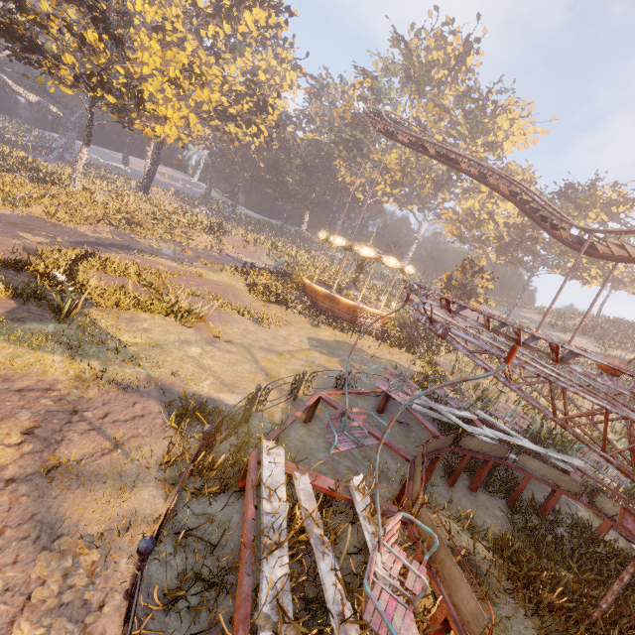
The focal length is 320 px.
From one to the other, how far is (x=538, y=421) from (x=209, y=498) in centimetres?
1424

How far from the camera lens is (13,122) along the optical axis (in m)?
75.8

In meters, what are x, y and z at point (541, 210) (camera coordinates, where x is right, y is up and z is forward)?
(12.99, 6.19, 18.44)

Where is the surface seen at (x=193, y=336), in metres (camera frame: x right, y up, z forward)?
(-3.94, -0.62, 10.12)

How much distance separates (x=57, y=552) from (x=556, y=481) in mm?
10040

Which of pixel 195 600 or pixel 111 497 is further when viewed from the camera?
pixel 111 497

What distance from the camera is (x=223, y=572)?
3.89 meters

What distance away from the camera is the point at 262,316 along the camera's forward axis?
15.2 metres

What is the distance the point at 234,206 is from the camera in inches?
2847

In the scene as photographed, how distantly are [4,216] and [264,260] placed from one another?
80.5 ft

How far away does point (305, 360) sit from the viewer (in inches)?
477

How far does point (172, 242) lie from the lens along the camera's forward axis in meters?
28.2

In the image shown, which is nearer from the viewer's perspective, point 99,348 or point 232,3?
point 99,348

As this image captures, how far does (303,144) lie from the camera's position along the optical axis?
61.5 m

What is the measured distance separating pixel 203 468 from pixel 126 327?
575 cm

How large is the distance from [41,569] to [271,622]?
2416 millimetres

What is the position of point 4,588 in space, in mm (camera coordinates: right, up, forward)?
(-2966, -2571, 3008)

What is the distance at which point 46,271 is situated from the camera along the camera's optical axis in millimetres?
10359

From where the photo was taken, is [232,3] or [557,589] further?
[232,3]

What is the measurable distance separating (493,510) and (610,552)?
8.17 ft

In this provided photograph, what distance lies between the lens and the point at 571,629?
498cm

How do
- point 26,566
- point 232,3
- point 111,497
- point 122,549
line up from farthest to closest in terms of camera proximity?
point 232,3, point 111,497, point 122,549, point 26,566

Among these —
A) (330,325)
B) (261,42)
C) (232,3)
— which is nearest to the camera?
(330,325)
